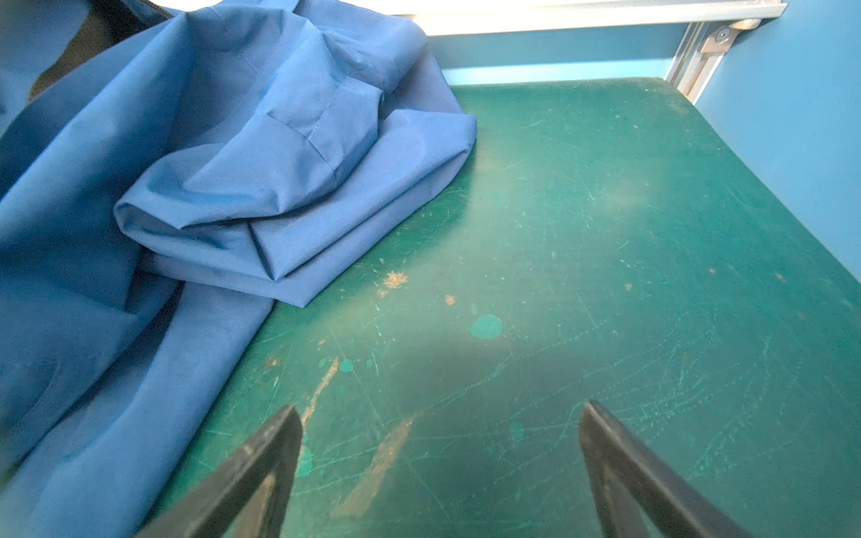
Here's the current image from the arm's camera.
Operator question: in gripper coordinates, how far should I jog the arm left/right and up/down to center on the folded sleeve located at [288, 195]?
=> left 9.3 cm, up 2.8 cm
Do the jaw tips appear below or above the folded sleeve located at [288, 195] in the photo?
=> below
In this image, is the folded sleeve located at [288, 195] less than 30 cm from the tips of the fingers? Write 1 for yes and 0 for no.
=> 1
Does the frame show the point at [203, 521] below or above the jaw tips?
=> below
